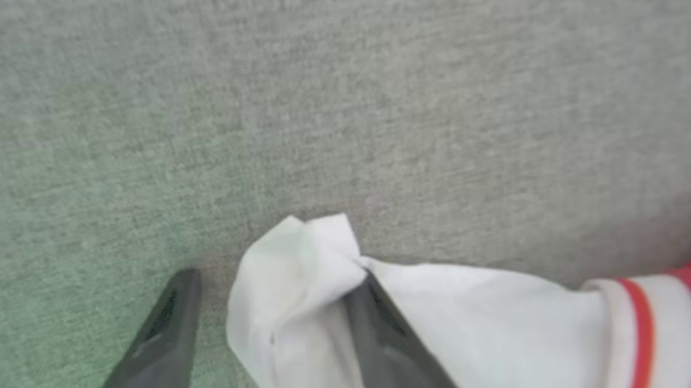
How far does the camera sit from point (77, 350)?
0.085 m
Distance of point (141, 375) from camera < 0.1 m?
Yes
